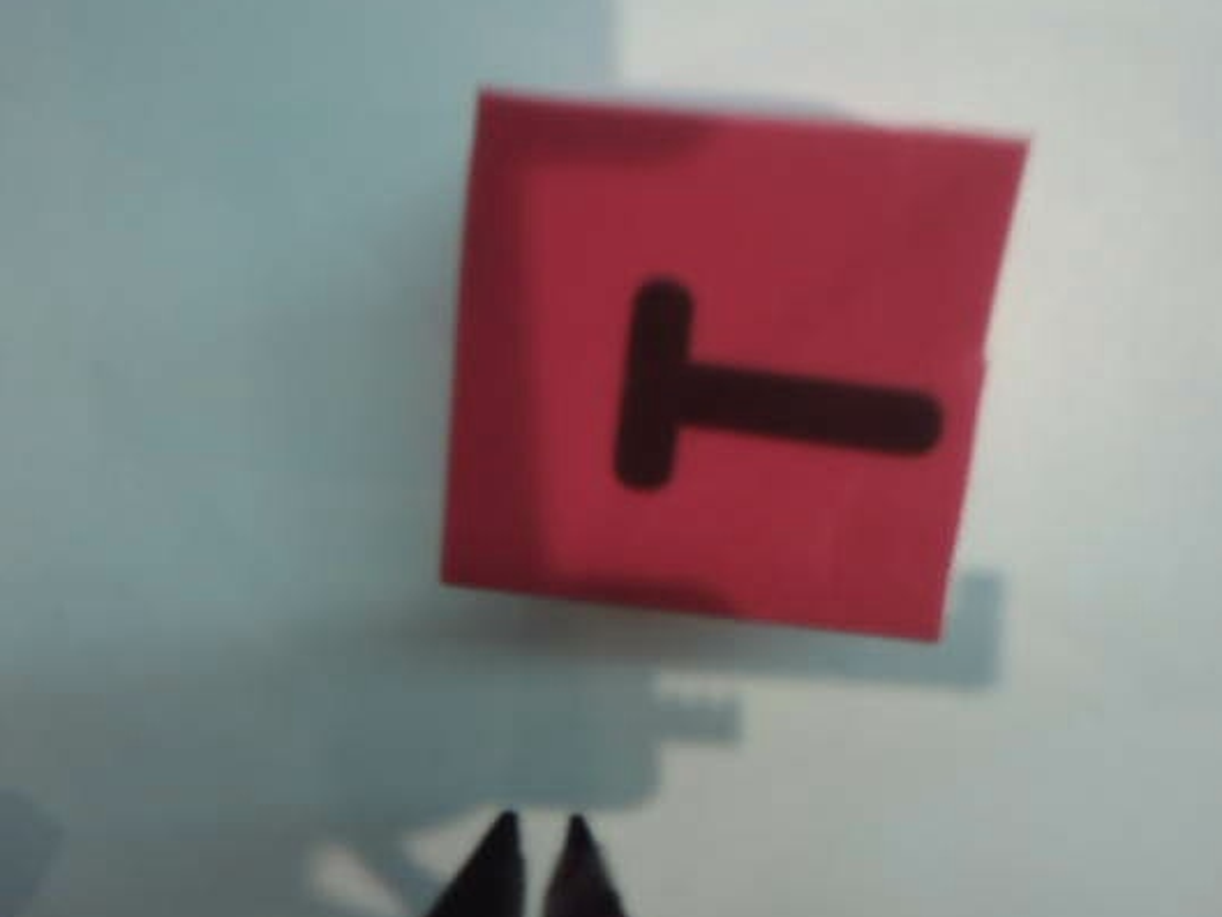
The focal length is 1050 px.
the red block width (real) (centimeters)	4.8
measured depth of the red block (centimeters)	9.3
